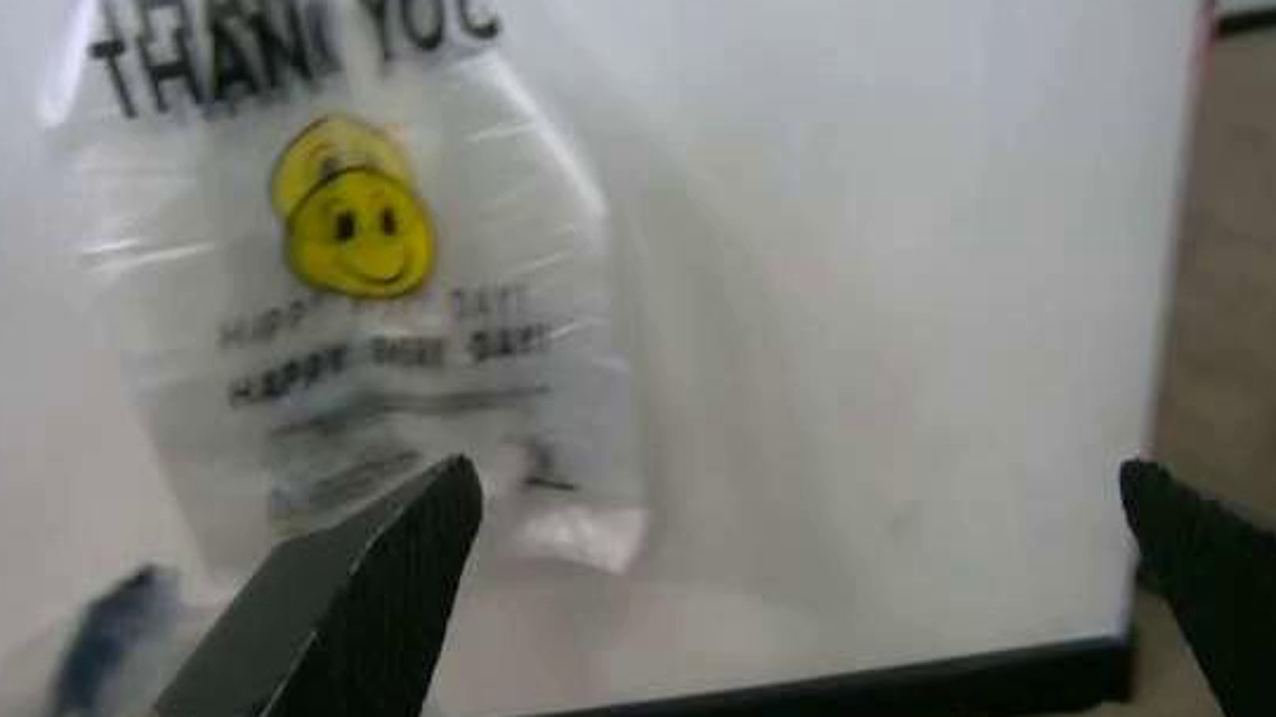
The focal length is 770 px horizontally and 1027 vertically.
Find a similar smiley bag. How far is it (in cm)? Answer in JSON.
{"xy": [350, 248], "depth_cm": 46.3}
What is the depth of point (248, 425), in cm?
47.3
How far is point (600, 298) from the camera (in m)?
0.43
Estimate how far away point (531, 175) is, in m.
0.41
